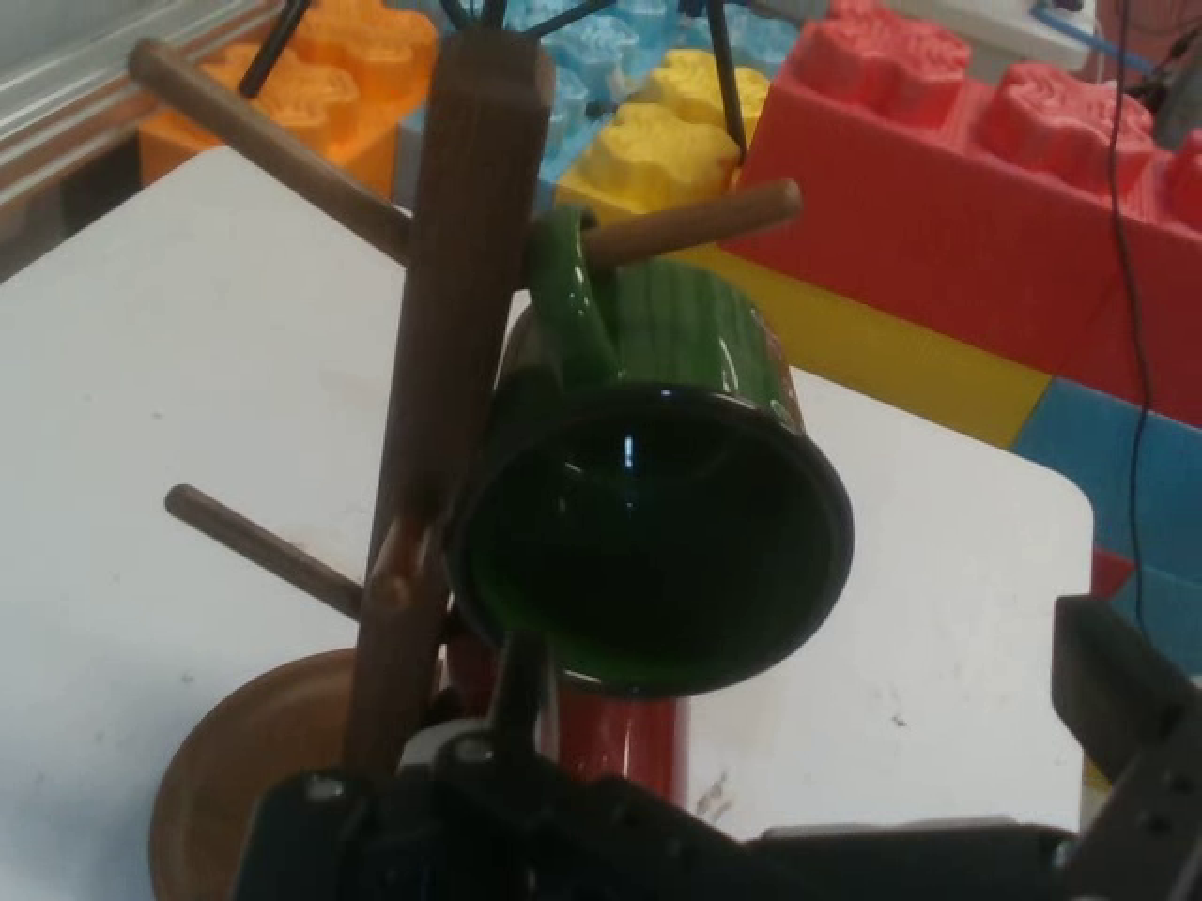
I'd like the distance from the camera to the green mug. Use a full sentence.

From where the picture was taken, the green mug is about 307 millimetres away.

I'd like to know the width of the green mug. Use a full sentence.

The width of the green mug is 81 millimetres.

